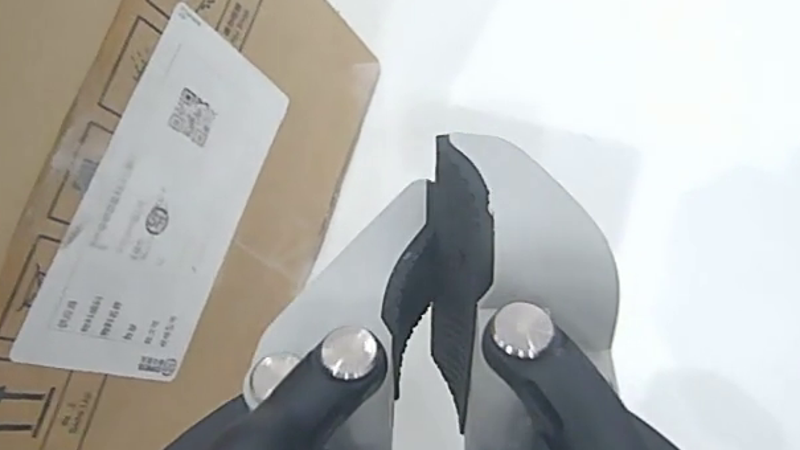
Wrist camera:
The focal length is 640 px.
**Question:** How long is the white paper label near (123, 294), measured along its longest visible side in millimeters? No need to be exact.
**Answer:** Probably 124 mm.

